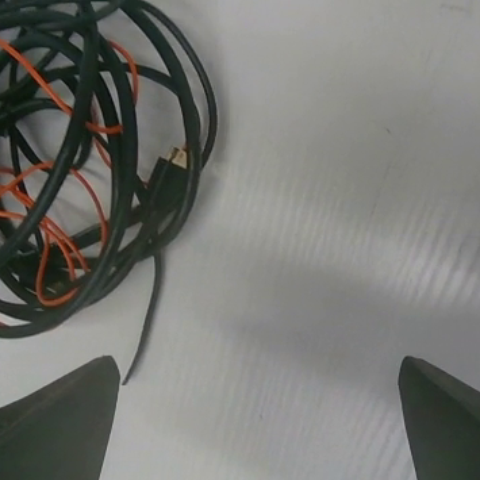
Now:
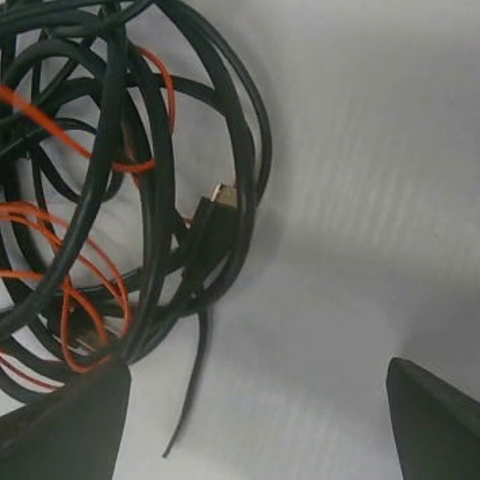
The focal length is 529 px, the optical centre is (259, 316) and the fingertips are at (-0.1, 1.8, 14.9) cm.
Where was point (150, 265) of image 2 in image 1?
[114, 220]
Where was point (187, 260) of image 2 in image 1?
[144, 212]
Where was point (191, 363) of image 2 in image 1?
[147, 302]
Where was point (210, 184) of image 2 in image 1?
[164, 150]
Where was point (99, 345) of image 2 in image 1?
[66, 285]
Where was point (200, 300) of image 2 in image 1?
[155, 245]
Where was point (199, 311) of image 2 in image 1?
[154, 254]
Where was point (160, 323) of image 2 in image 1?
[119, 268]
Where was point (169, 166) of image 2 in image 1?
[133, 134]
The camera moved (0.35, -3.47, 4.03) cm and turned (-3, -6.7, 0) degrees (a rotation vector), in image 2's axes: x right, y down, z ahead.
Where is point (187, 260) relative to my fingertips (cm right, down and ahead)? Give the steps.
Match in image 1: (144, 212)
Lens distortion: small
With the camera's turn undone = (144, 212) rotated by (3, 6.7, 0) degrees = (207, 185)
Parallax in y = 185 − 260 = -75 px
Pixels from centre = 185 − 316 = -131 px
Depth = (focal length × move down − pixels from centre × move ahead) / parallax = (529 × (-3.47) − (-131) × 4.03) / (-75) = (-1835.63 − (-527.93)) / (-75) = -1307.7 / (-75) = 17.4 cm
Right of the camera = (x − centre x) × depth / focal length = (187 − 259) × 17.4 / 529 = -2.4 cm
Down from the camera = (y − centre y) × depth / focal length = (260 − 316) × 17.4 / 529 = -1.8 cm
Offset = (right, down, depth) − fingertips = (-2.4, -1.8, 17.4) − (-0.1, 1.8, 14.9) = (-2.3, -3.6, 2.5) cm
Would the fingertips close on that exact spot? no
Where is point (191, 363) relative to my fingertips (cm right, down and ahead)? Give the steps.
Match in image 1: (147, 302)
Lens distortion: small
With the camera's turn undone = (147, 302) rotated by (3, 6.7, 0) degrees = (210, 275)
Parallax in y = 275 − 363 = -88 px
Pixels from centre = 275 − 316 = -41 px
Depth = (focal length × move down − pixels from centre × move ahead) / parallax = (529 × (-3.47) − (-41) × 4.03) / (-88) = (-1835.63 − (-165.23)) / (-88) = -1670.4 / (-88) = 19.0 cm
Right of the camera = (x − centre x) × depth / focal length = (191 − 259) × 19.0 / 529 = -2.4 cm
Down from the camera = (y − centre y) × depth / focal length = (363 − 316) × 19.0 / 529 = 1.7 cm
Offset = (right, down, depth) − fingertips = (-2.4, 1.7, 19.0) − (-0.1, 1.8, 14.9) = (-2.3, -0.1, 4.1) cm
Would the fingertips close on that exact spot? no
